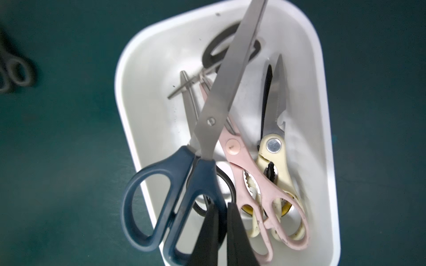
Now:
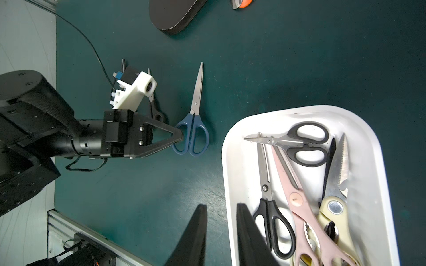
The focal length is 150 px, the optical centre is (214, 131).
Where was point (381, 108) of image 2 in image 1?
[316, 22]
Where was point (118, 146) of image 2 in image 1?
moved
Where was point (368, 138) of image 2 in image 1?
[308, 38]
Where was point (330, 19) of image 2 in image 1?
out of view
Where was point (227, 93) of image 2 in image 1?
[130, 14]
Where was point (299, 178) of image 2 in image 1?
[236, 122]
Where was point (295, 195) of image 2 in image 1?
[232, 142]
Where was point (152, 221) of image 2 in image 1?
[57, 224]
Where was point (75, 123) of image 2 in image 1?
moved
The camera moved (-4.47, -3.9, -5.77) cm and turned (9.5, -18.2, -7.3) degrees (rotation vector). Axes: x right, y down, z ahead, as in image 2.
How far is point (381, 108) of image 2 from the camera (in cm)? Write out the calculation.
Same point in image 1: (316, 22)
Lens distortion: small, but non-square pixels can throw off triangulation
Estimated depth ≈ 18.7 cm
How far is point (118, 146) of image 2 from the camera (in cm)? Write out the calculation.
Same point in image 1: it moved, so can't triangulate
Estimated depth ≈ 21.6 cm
